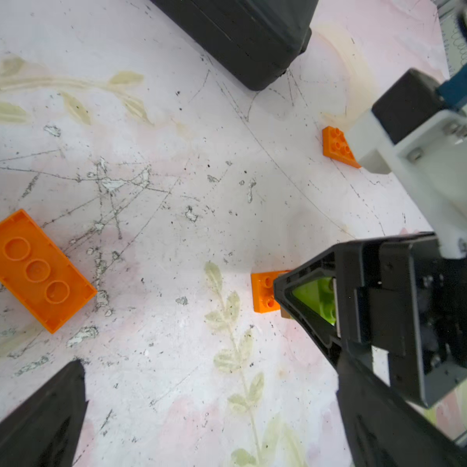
[INFO] the orange brick at <14, 248> horizontal offset from tool tip (m; count left as positive): 0.11
[INFO] TCP vertical move in camera frame for the orange brick at <14, 248>: up
[INFO] TCP to the orange brick at <14, 248> along tool axis (m): 0.07
